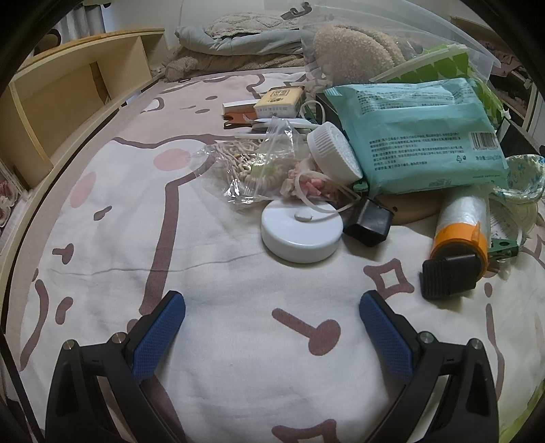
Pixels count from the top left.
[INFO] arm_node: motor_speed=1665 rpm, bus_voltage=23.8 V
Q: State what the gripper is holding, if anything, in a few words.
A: Nothing; it's empty.
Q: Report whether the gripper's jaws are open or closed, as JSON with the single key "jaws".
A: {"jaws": "open"}
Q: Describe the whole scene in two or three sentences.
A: A gripper with blue-padded fingers reaches over a surface covered by a white cloth with brown and pink shapes. Assorted small items, including a teal packet, white round objects, a clear plastic bag and an orange-and-white cylinder, are grouped toward the back and right. A light wooden shelf stands on the left, with folded fabric in the background.
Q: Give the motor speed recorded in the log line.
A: 1665 rpm
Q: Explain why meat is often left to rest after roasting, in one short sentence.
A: Resting helps the meat hold on to its juices when it is cut.
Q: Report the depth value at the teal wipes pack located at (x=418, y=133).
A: 10 cm
